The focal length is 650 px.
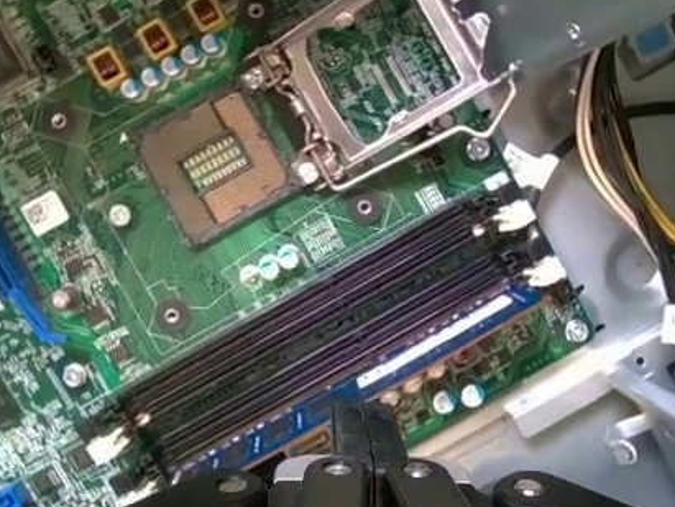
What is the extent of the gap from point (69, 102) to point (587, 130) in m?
0.172

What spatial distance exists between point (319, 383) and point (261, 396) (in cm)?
2.5

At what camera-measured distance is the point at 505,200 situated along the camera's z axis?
203mm

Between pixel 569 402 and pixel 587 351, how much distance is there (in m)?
0.020

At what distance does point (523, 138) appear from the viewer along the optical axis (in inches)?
9.03

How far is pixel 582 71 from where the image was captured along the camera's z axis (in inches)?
8.30

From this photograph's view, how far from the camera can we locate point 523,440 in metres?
0.246

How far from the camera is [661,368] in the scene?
0.236 metres

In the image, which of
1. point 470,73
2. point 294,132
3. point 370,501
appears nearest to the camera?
point 370,501

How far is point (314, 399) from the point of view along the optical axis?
20.4 cm

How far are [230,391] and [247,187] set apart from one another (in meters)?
0.069

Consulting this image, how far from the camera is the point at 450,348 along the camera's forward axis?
19.0 cm

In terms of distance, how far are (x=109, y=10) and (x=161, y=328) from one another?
0.107 m

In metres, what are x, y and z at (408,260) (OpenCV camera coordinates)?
(0.023, 0.002, 0.216)

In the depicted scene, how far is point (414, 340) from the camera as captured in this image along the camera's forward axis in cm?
21.0

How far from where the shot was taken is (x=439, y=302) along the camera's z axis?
21.8 cm

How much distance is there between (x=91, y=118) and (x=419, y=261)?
0.119m

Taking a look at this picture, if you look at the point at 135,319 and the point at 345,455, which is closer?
the point at 345,455

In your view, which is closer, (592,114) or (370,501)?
(370,501)

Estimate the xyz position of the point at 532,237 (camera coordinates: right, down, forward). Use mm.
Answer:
(63, -5, 211)

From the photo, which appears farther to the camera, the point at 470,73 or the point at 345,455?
the point at 470,73

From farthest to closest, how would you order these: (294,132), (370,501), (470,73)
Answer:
(294,132) > (470,73) > (370,501)

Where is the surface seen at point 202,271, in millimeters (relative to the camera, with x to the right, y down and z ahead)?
(-45, 6, 218)
